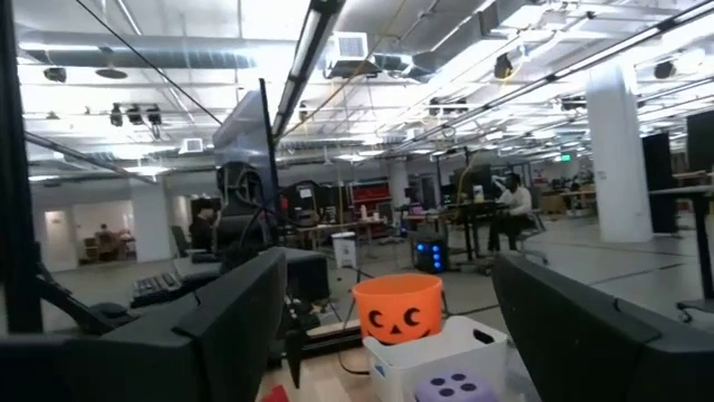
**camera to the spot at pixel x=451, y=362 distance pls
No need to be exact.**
Roughly 0.5 m.

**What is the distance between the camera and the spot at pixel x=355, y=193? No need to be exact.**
That's 5.6 m.

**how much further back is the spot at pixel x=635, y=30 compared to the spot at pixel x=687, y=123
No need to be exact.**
The spot at pixel x=635, y=30 sits 1.5 m further back.

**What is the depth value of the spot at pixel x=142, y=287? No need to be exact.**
That's 1.2 m.

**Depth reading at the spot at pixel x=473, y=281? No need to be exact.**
The depth is 4.4 m.

